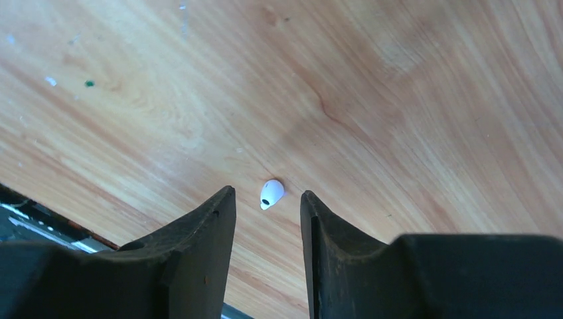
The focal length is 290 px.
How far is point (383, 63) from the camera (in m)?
0.14
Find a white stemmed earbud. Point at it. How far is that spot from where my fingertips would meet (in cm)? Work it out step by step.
Where the fingertips would meet: pixel (267, 192), depth: about 14.9 cm
White stemmed earbud: pixel (272, 193), depth: about 19.3 cm
Ahead = object depth - fingertip depth = 19.3 - 14.9 = 4.4 cm
Right of the fingertips: about 0.2 cm
Down from the fingertips: about 0.6 cm
Total distance = sqrt(ahead^2 + right^2 + down^2) = sqrt(4.4^2 + 0.2^2 + 0.6^2) = 4.4 cm
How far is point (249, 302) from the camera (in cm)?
32.5
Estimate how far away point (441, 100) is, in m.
0.15
